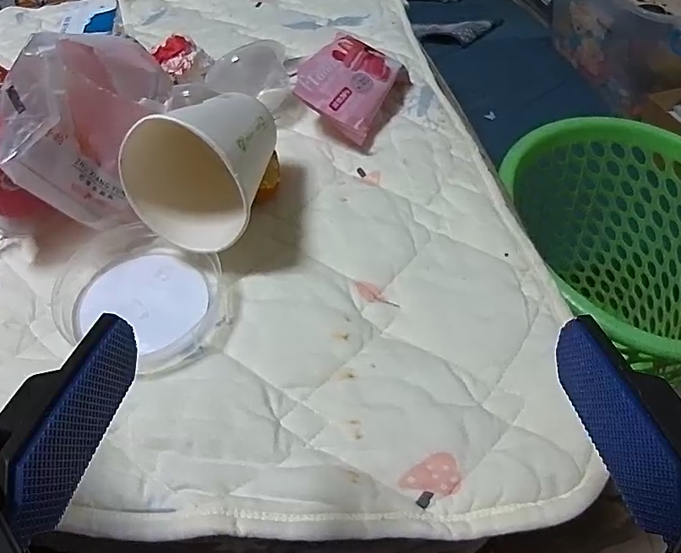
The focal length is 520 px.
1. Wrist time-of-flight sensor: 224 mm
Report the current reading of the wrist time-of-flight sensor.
224 mm
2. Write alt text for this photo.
A gripper reaches over a pale quilted cover strewn with a cup, wrappers and clear containers, with a green basket to the right.
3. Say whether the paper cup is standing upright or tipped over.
The paper cup is tipped over, with its open end facing the camera.
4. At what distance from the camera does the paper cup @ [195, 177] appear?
Around 26.5 cm
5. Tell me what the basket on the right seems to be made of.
It seems to be made of plastic.
